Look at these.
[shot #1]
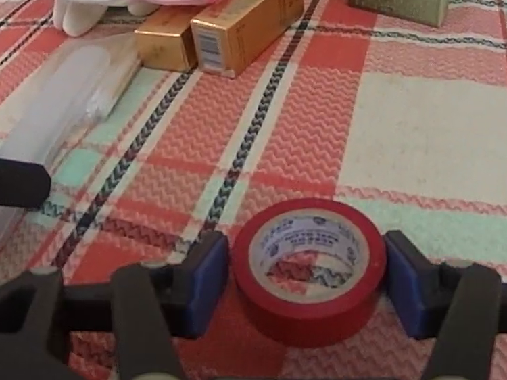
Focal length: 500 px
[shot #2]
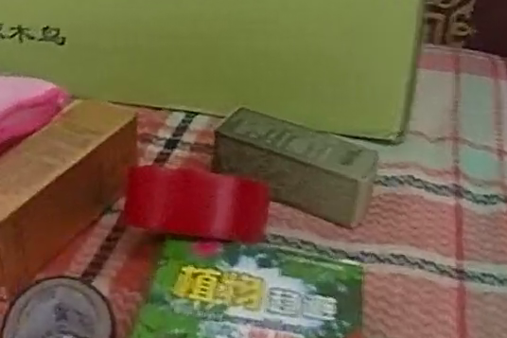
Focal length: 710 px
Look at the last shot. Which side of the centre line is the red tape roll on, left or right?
left
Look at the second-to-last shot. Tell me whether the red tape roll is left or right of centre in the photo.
right
